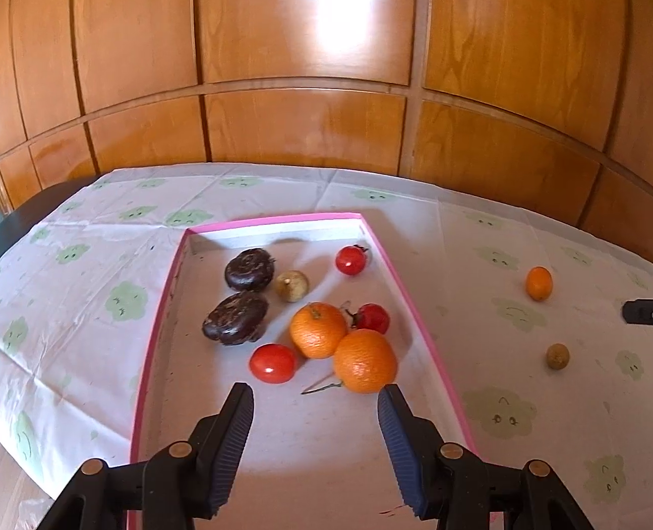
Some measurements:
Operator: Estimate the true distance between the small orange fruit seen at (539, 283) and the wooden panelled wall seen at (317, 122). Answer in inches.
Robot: 16.8 inches.
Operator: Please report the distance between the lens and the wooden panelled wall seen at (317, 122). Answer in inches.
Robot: 20.0 inches.
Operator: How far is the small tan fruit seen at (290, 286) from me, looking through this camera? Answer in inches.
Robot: 9.6 inches.
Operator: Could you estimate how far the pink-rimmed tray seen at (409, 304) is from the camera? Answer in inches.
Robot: 8.9 inches.
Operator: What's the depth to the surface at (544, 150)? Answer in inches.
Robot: 16.7 inches.
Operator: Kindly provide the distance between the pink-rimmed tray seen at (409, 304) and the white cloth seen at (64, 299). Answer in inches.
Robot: 14.1 inches.
